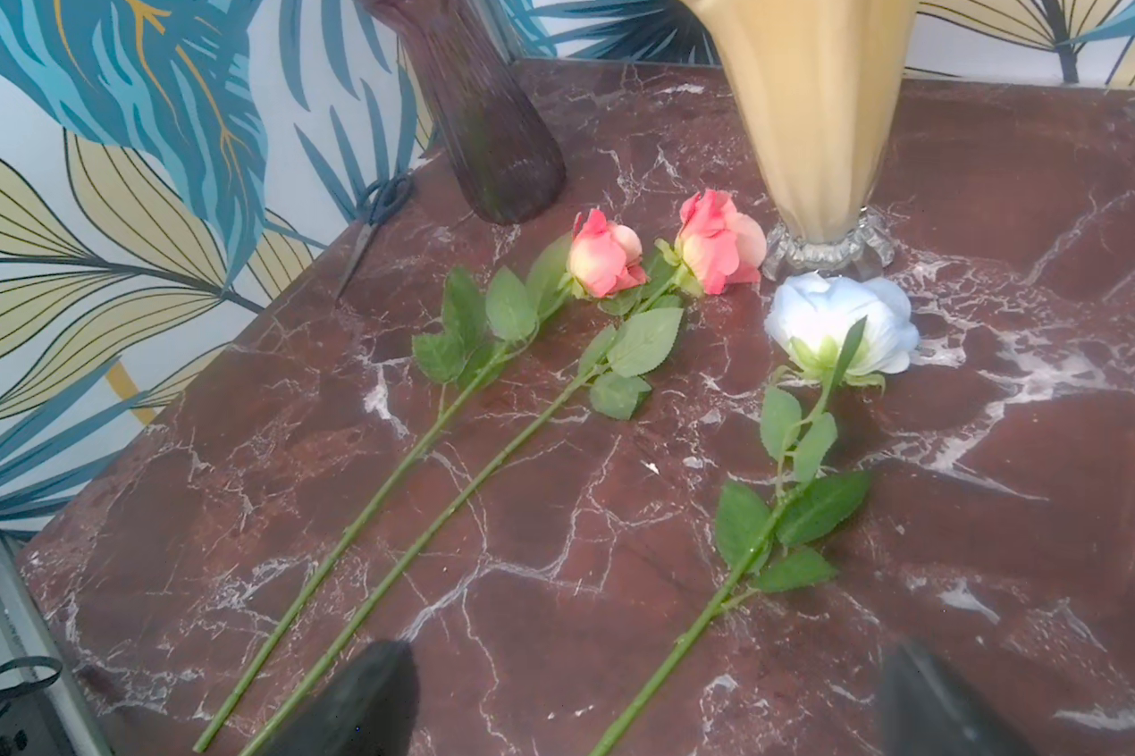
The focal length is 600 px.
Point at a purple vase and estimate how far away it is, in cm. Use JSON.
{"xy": [504, 156], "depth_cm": 54.4}
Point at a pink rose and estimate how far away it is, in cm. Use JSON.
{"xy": [718, 238], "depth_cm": 42.9}
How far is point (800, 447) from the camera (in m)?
0.33
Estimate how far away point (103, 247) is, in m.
0.56
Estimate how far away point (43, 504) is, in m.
0.57
